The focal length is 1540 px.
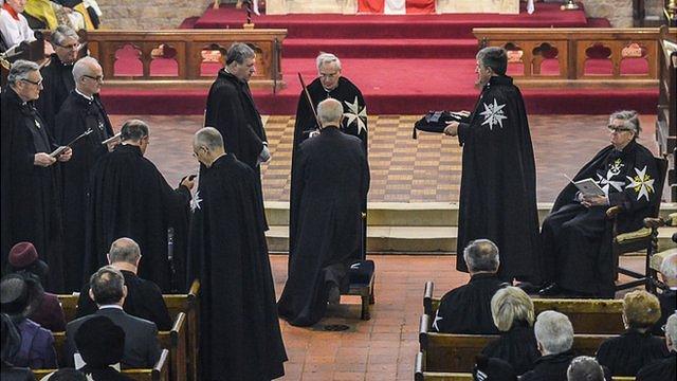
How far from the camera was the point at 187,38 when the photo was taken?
701 inches

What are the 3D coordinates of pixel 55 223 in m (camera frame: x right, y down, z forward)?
(-1.99, 0.23, 10.85)

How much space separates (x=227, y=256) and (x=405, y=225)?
3.97m

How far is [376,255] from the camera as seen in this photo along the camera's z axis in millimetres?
13125

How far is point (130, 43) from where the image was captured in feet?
58.7

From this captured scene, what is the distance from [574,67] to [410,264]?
5.62 m

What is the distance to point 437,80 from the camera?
59.4ft

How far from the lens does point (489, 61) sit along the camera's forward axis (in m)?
10.8

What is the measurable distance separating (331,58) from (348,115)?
0.46 metres

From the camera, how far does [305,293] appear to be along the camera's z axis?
36.9ft

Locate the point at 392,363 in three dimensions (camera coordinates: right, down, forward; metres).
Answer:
(0.37, 1.18, 10.51)

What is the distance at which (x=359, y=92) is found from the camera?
11898mm

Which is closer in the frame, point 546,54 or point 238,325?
point 238,325

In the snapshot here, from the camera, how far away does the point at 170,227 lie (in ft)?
33.7

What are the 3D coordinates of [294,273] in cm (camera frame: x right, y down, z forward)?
(-32, 60, 1121)

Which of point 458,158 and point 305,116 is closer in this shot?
point 305,116

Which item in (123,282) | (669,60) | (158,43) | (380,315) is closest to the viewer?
(123,282)

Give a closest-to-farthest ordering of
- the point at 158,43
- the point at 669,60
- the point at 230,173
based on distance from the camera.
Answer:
the point at 230,173 → the point at 669,60 → the point at 158,43

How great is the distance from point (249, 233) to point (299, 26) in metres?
10.8

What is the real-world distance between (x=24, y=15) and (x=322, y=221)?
772cm

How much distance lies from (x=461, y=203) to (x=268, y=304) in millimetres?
2118

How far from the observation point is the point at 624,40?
17.5 m

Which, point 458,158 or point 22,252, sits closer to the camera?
point 22,252
